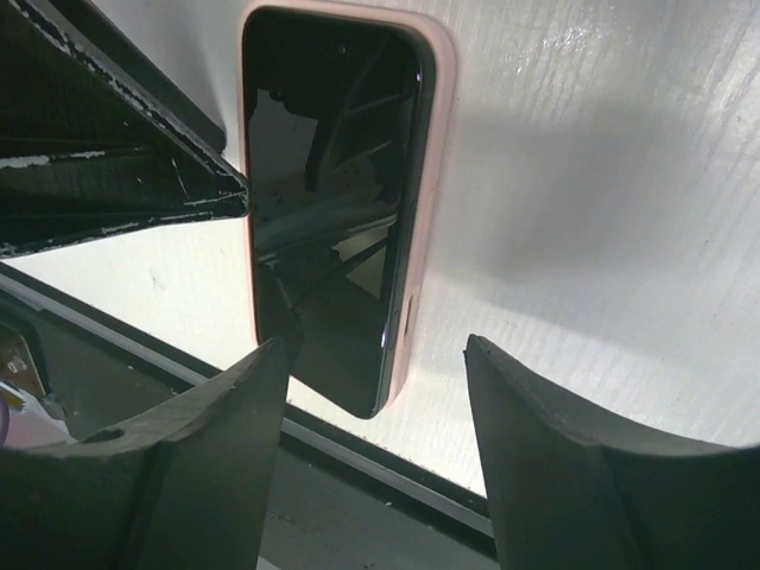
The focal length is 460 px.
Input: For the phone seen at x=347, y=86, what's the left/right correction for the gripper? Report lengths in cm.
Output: left: 0.9 cm
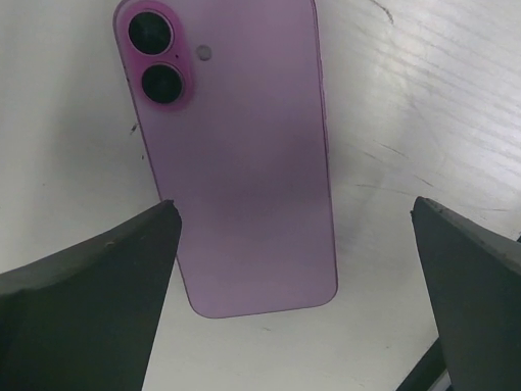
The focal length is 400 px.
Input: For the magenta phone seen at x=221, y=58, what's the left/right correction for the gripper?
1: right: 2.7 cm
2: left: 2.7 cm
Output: 2
